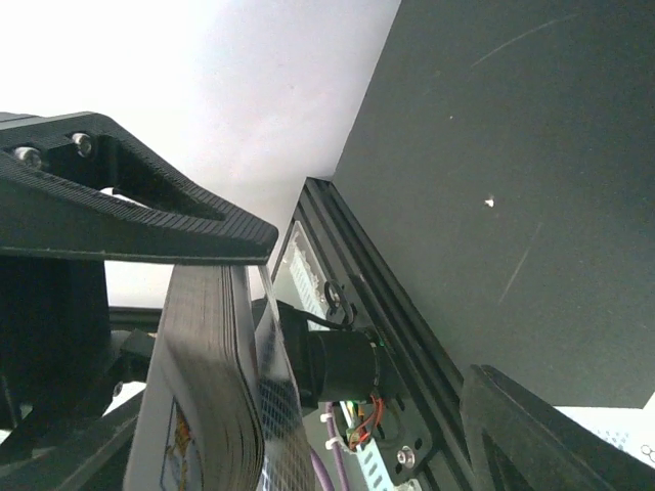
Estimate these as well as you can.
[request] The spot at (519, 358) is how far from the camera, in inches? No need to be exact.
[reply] Around 10 inches
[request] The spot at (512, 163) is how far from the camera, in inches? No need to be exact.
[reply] Around 11 inches
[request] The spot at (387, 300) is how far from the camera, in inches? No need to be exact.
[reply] Around 15 inches
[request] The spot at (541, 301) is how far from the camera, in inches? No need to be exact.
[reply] Around 9 inches
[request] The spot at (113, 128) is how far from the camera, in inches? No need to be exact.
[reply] Around 5 inches
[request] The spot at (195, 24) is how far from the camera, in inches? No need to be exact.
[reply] Around 17 inches
